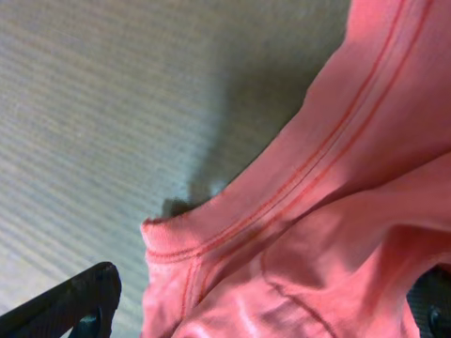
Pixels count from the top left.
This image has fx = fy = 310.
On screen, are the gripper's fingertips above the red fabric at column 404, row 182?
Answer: No.
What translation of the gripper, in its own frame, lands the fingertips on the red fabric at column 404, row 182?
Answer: Right 4.7 centimeters, up 2.4 centimeters and forward 1.7 centimeters.
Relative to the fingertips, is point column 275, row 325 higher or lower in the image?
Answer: Lower.
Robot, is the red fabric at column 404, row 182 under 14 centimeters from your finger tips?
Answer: Yes.
